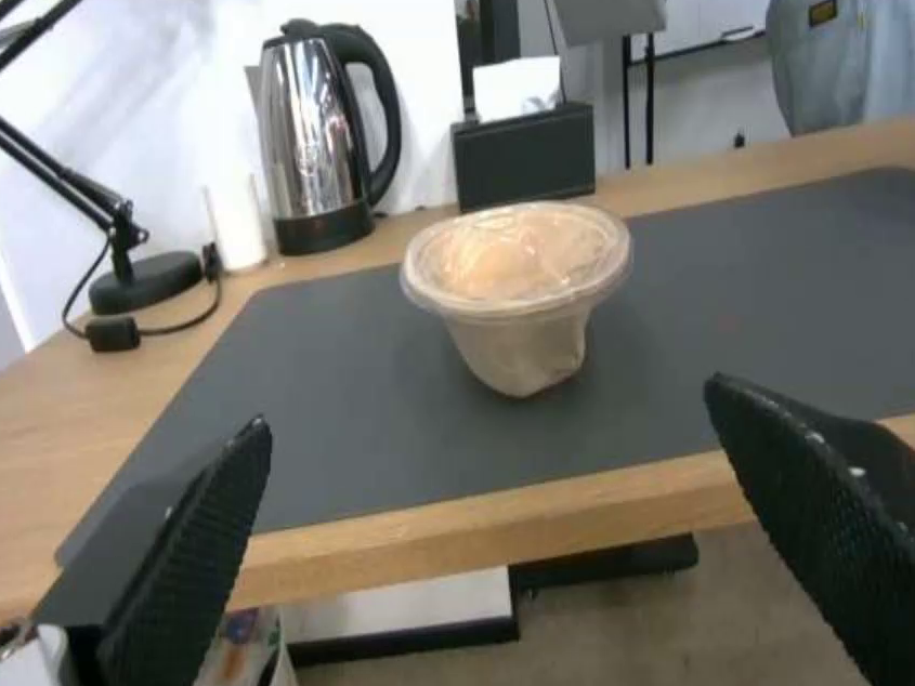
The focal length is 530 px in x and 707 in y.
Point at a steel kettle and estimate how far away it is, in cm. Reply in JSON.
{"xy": [323, 186], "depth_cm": 72.2}
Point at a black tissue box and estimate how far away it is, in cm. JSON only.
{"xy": [533, 156], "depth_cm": 73.5}
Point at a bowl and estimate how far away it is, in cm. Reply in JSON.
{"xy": [457, 269], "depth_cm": 41.2}
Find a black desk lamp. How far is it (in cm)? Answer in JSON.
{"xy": [139, 284], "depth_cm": 67.5}
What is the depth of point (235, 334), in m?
0.524
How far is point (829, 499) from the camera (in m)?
0.083
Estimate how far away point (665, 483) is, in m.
0.252
